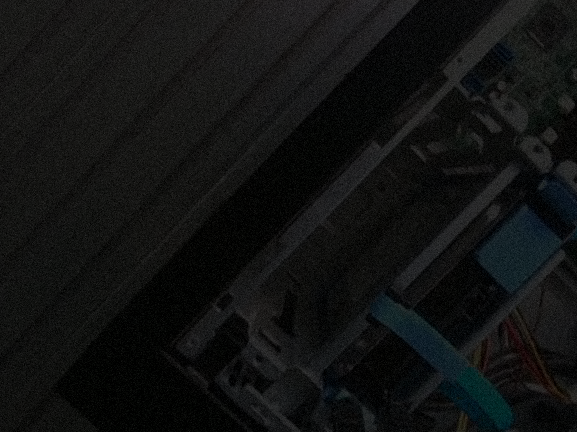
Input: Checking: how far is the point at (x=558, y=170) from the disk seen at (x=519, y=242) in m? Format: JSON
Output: {"estimate_m": 0.028}
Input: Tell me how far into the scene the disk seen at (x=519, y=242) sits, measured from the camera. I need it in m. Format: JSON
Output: {"estimate_m": 0.184}
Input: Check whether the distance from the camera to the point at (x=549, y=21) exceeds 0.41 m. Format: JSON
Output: {"estimate": false}
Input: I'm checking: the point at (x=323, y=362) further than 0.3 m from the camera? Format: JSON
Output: {"estimate": false}
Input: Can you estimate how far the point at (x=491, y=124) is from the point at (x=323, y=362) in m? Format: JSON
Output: {"estimate_m": 0.109}
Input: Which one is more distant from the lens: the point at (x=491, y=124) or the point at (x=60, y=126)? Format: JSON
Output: {"estimate": "point at (x=60, y=126)"}
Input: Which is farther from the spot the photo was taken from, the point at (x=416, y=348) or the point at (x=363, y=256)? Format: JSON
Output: {"estimate": "point at (x=363, y=256)"}
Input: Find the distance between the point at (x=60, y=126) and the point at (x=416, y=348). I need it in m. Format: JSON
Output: {"estimate_m": 0.267}
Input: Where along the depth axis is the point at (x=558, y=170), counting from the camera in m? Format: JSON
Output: {"estimate_m": 0.181}
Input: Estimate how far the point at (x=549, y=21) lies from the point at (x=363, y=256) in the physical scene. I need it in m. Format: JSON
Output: {"estimate_m": 0.181}
